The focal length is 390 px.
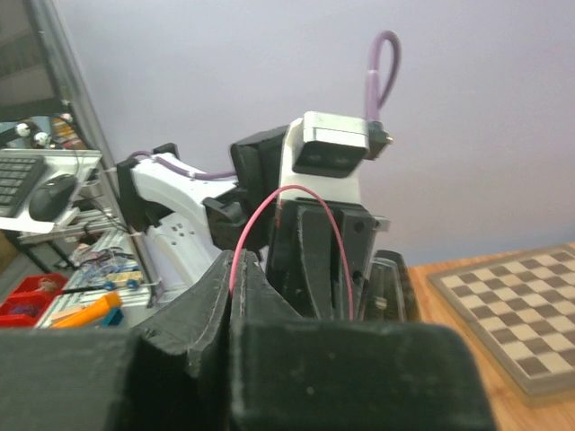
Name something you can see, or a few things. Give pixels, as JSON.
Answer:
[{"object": "cable", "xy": [259, 212]}]

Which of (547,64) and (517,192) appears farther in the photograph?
(517,192)

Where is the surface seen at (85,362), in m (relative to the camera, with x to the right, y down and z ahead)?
(-0.016, 0.012, 0.030)

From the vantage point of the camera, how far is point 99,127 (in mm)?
734

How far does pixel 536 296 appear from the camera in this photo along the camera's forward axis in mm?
715

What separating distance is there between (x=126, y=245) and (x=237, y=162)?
896 millimetres

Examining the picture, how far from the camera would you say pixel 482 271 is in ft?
2.596

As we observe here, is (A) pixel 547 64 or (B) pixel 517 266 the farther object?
(B) pixel 517 266

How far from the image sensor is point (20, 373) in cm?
2.9

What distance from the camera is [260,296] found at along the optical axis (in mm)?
94

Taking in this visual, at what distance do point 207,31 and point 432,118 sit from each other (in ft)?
1.489

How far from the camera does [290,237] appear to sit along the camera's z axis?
259 mm

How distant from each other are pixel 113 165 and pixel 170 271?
0.293 m

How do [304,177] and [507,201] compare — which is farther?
[507,201]

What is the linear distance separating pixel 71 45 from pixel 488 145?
82.2cm

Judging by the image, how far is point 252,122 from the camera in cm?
75.3

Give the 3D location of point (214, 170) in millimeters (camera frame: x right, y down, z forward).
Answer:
(-154, -94, 792)

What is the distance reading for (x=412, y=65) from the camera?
0.723 metres
